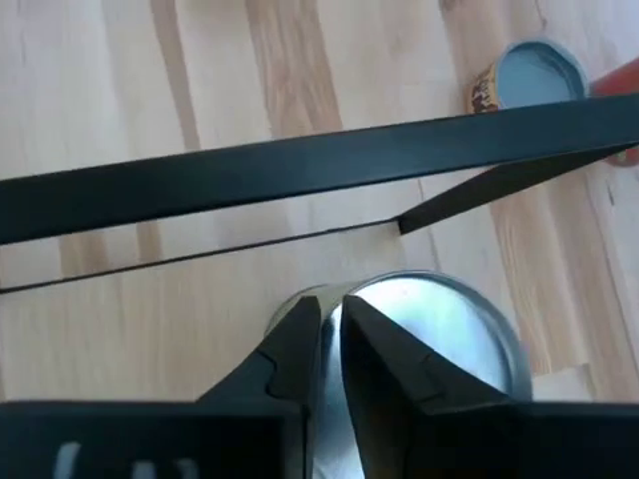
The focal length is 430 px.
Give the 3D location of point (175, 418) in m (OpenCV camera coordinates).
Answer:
(-0.011, 0.014, 0.033)

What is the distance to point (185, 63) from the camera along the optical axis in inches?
10.23

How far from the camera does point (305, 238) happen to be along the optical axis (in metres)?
0.217

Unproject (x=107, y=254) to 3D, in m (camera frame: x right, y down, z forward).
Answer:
(-0.121, 0.009, 0.237)

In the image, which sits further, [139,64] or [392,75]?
[392,75]

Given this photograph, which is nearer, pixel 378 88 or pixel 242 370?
pixel 242 370

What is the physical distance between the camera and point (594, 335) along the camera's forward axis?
295 mm

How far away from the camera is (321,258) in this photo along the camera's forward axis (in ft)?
0.712

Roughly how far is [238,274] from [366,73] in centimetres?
16.3

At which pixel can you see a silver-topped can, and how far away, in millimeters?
(443, 309), 126 millimeters

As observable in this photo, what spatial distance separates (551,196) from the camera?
302mm

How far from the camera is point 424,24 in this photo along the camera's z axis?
299mm

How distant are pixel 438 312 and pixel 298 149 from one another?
0.070 metres

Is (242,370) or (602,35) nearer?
(242,370)

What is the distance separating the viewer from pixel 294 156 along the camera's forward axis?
80 millimetres

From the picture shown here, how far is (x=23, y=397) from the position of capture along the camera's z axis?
0.590ft

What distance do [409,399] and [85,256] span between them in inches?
8.83

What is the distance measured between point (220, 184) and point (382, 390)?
0.152 ft
